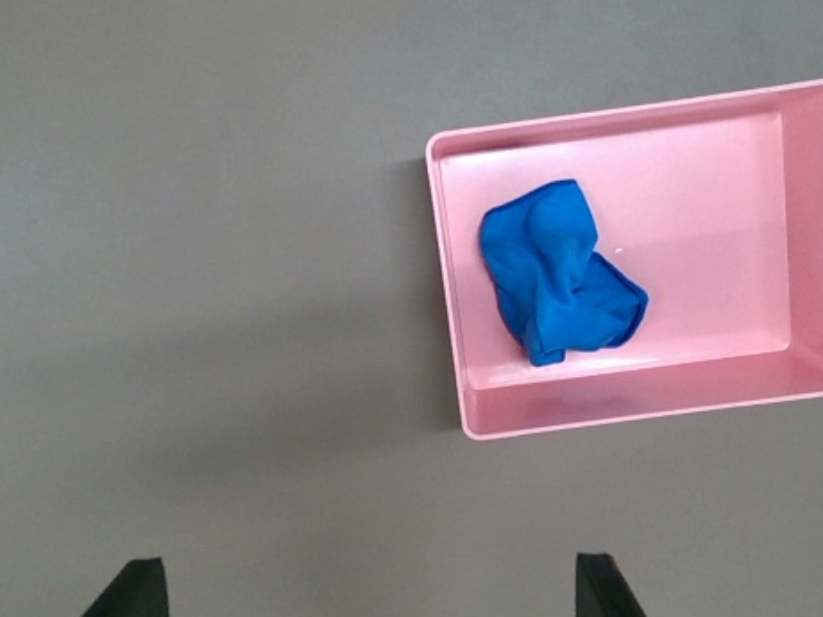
Operator: How far must I push the gripper forward so the fingertips line up with the wad (cm)? Reply in plain English.
Robot: Roughly 39.9 centimeters ahead of the tips.
Operator: Sideways move to line up with the wad, please. Measure in cm. Reply in plain English.
Robot: Something like 12.6 centimeters to the right.
